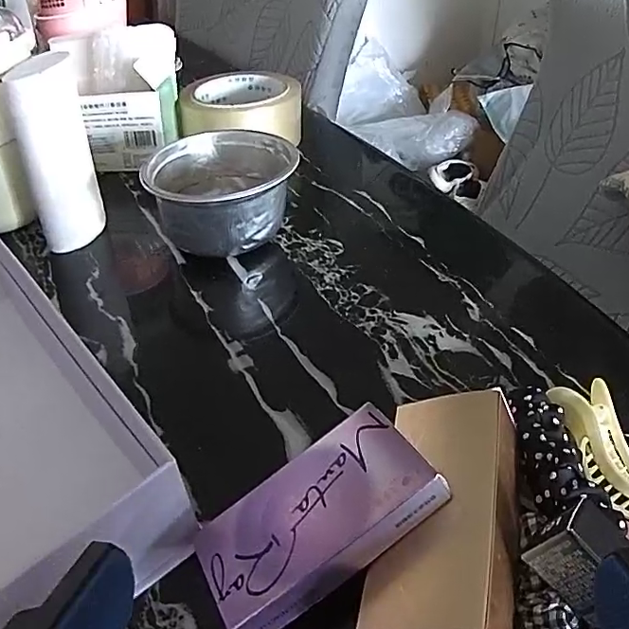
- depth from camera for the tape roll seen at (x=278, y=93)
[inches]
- Roughly 17.6 in from the viewpoint.
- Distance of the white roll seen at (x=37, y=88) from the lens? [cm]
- 26.9 cm from the camera.
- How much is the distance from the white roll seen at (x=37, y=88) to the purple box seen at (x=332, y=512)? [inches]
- About 11.3 in.
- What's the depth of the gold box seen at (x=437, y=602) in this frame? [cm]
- I'd say 17.5 cm.
